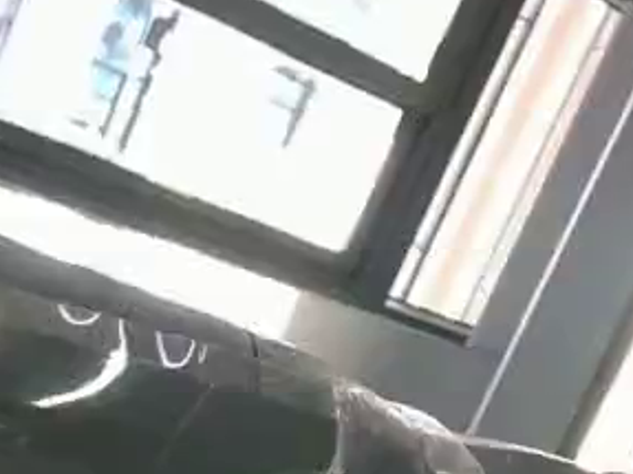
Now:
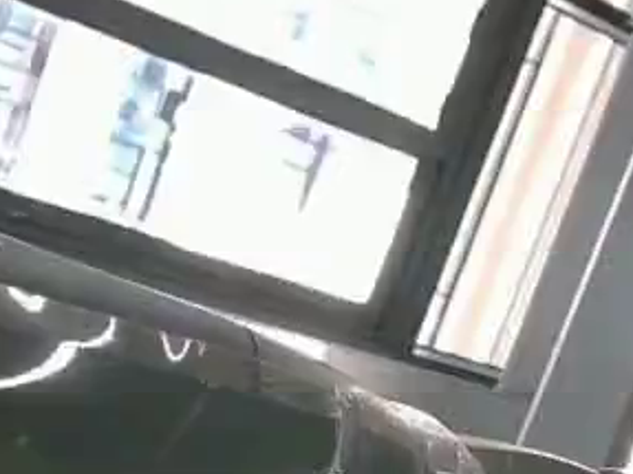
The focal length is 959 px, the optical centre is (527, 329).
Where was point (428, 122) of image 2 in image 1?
[417, 73]
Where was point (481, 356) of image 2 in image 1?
[454, 312]
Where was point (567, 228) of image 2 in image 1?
[548, 191]
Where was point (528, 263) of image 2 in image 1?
[506, 223]
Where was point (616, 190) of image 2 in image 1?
[599, 157]
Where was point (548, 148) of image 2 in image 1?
[534, 110]
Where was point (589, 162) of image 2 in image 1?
[575, 126]
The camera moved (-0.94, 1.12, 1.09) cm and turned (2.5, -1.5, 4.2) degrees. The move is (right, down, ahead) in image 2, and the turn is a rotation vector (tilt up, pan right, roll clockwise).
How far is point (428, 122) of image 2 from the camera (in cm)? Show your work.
Match in image 1: (417, 73)
Lens distortion: small
Without the rotation = (417, 73) rotated by (-2.5, 1.5, -4.2) degrees = (427, 126)
Parallax in y = 126 - 122 = 4 px, too small to triangulate
Depth ≈ 292.3 cm
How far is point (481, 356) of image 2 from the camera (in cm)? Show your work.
Match in image 1: (454, 312)
Lens distortion: small
Without the rotation = (454, 312) rotated by (-2.5, 1.5, -4.2) degrees = (480, 358)
Parallax in y = 358 - 356 = 2 px, too small to triangulate
Depth ≈ 321.2 cm
